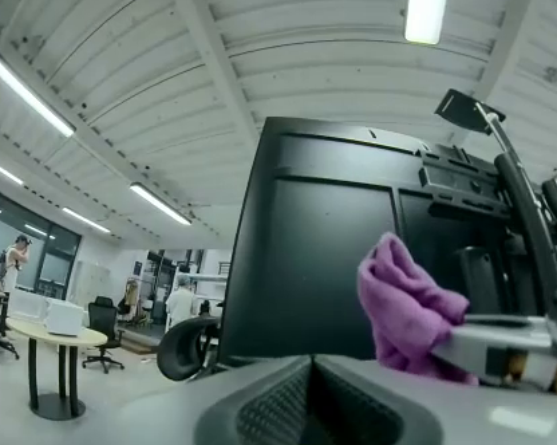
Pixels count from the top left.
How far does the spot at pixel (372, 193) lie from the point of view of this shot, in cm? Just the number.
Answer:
36.7
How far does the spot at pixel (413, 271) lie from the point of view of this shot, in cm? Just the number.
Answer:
14.6
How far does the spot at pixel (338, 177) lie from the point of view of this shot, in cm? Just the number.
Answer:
39.0
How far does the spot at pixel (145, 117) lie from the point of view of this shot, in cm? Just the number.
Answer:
192.5
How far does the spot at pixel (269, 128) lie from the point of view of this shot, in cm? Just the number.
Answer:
51.9
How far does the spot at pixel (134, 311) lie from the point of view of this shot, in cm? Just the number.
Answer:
439.3
